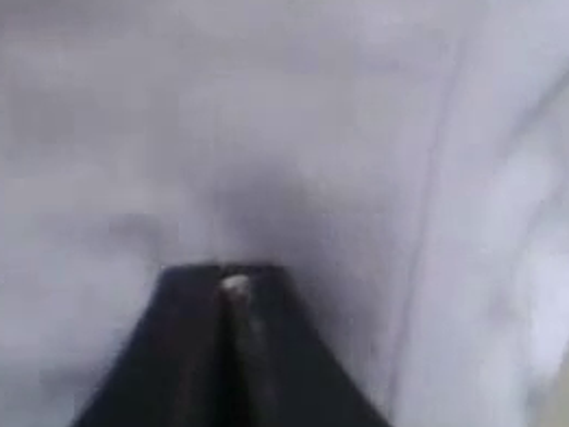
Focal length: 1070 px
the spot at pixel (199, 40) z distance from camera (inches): 5.8
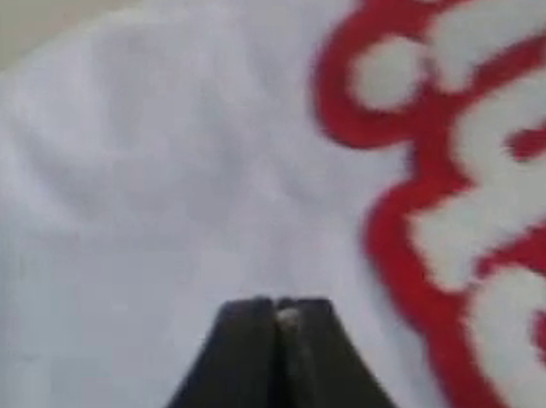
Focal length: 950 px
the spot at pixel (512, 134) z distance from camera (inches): 10.3
